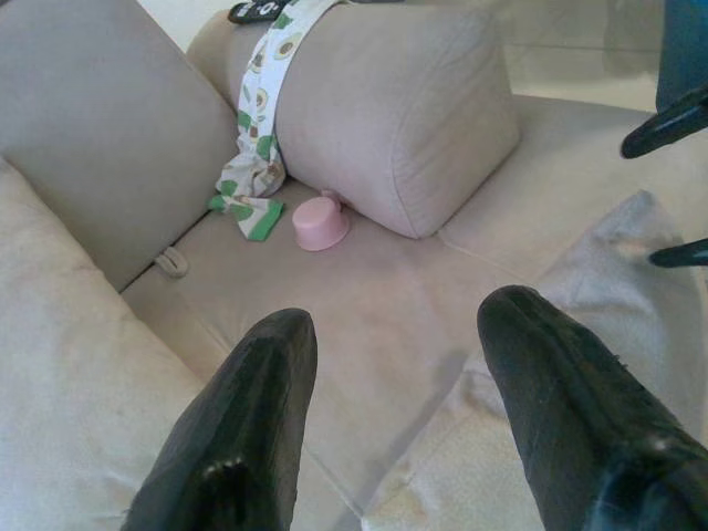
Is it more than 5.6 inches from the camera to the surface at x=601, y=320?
Yep.
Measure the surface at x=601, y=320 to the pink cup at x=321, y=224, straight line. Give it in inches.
14.6
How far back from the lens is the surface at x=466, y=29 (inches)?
18.4
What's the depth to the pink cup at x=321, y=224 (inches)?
23.8
